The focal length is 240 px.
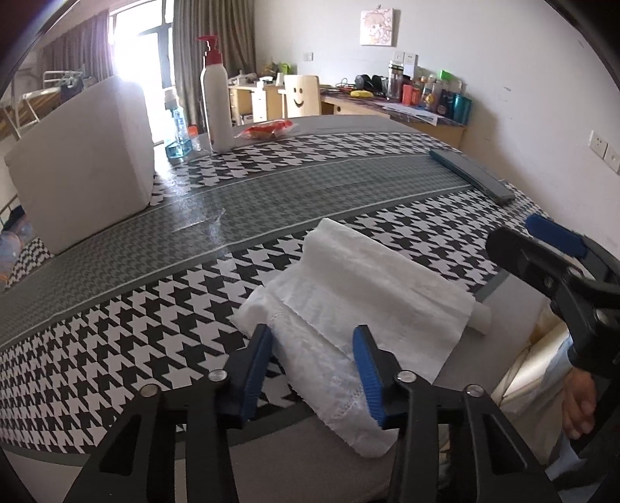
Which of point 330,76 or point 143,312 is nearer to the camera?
point 143,312

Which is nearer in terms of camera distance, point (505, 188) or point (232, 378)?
point (232, 378)

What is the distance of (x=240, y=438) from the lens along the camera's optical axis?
89 millimetres

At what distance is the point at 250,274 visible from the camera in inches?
6.20

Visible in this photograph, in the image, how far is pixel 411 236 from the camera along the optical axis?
191 mm

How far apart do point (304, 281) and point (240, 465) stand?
10.9 cm

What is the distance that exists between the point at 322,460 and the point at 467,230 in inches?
9.22

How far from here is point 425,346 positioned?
113 mm

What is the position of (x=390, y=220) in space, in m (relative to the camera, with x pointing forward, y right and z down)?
(0.205, 0.072, -0.045)

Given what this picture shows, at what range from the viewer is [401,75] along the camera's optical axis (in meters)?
0.841

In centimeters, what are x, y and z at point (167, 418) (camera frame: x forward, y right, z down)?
(5.7, -4.8, 5.0)

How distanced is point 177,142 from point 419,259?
0.391 meters

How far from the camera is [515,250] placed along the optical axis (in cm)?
7.6

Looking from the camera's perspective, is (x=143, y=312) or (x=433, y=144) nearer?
(x=143, y=312)

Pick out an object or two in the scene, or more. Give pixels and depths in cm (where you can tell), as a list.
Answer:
- white foam box (85, 158)
- blue bottle (178, 136): 30.2 cm
- loose sheet (325, 372): 10.4 cm
- white paper towel roll (387, 278): 13.1 cm
- pump bottle (215, 101): 25.6 cm
- houndstooth table (116, 329): 12.0 cm

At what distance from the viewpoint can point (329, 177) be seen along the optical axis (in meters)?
0.255

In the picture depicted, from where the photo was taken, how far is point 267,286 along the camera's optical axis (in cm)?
14.2

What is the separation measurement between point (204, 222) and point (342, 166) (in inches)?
7.12
